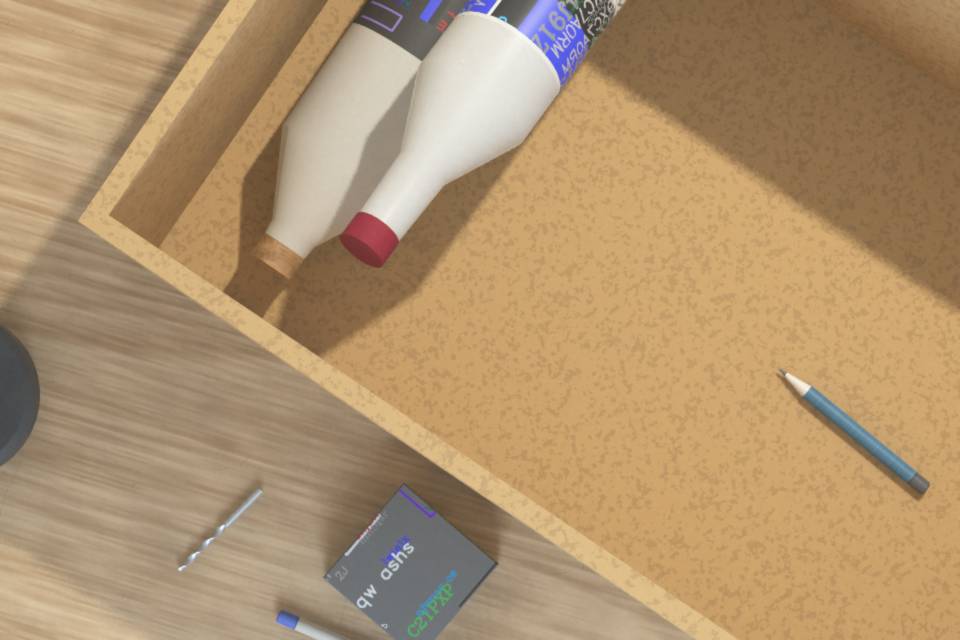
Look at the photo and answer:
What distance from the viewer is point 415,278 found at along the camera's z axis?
1.674m

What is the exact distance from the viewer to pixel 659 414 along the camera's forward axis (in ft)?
5.475

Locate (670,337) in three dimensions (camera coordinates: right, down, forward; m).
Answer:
(0.123, 0.011, 1.672)

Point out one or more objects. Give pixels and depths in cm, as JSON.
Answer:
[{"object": "bottle", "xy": [475, 104], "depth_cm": 149.6}, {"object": "pen", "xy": [859, 434], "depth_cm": 165.8}]

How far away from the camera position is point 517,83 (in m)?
1.503

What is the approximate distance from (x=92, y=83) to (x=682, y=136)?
0.385 metres

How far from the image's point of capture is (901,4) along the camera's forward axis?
156.9 centimetres

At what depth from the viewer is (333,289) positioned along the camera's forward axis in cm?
167.4

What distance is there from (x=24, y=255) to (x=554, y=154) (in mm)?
350

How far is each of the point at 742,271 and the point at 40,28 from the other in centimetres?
48.3

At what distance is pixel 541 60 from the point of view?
4.960 ft

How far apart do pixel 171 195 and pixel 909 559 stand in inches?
20.63

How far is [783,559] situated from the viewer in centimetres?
166.2

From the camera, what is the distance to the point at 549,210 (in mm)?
1678

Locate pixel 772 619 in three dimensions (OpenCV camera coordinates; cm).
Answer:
(18.7, 19.2, 166.0)
